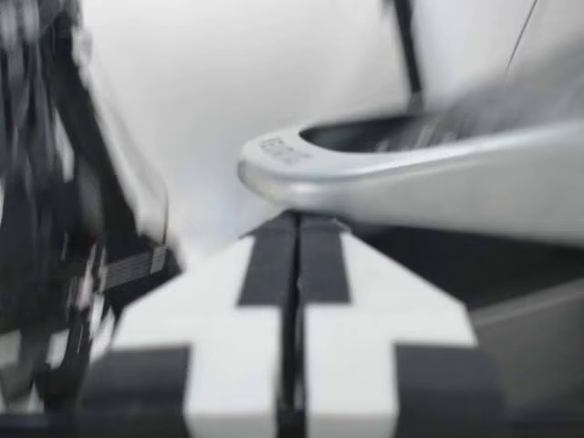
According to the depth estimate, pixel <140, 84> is 88.1 centimeters from the camera.
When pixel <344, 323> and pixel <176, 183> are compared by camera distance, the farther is pixel <176, 183>.
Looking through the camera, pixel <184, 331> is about 6.9 centimeters away.
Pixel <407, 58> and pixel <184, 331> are 70.7 centimeters apart.
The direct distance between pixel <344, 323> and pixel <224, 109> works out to 84.2 centimeters.
